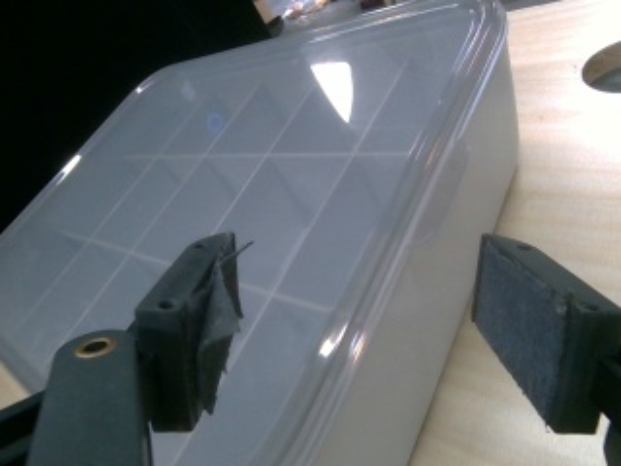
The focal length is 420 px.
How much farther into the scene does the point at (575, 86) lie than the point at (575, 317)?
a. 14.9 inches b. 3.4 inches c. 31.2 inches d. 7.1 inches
d

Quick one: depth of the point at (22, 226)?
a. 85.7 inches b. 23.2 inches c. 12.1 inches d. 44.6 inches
c

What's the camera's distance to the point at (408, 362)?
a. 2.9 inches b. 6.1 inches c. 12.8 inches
b

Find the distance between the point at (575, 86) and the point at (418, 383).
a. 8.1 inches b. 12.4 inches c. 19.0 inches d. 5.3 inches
a

